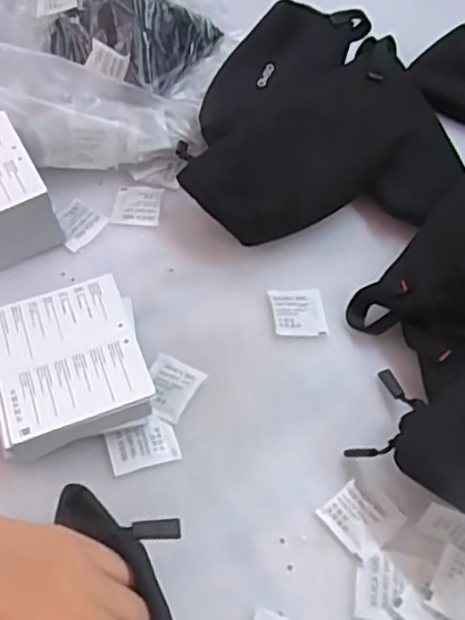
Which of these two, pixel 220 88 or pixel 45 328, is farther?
pixel 220 88

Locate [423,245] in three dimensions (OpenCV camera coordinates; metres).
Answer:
(0.140, -0.048, 0.487)

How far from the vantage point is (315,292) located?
49.8cm

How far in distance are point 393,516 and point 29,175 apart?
0.34 metres

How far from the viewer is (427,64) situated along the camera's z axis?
60.9 centimetres

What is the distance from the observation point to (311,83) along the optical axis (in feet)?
1.77

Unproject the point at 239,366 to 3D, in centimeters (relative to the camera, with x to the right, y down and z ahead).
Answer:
(0.5, 3.8, 46.1)

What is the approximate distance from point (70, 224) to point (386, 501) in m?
0.31

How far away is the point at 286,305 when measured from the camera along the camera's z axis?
0.49m

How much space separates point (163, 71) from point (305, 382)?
29.4 centimetres

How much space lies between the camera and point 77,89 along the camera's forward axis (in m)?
0.54

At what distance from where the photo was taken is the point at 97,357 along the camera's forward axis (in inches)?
16.97

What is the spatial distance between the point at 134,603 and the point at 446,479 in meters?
0.19

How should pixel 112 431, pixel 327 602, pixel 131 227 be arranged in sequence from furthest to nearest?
pixel 131 227
pixel 112 431
pixel 327 602

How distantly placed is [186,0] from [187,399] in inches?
16.67

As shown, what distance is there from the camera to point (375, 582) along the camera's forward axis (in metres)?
0.39

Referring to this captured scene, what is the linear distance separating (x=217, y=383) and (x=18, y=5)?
398mm

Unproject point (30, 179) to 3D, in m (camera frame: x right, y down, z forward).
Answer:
(-0.147, -0.096, 0.473)

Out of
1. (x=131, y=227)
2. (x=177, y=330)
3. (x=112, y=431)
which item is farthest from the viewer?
(x=131, y=227)

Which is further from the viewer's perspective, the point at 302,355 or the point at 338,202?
the point at 338,202

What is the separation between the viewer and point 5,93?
504mm

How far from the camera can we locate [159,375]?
459 mm
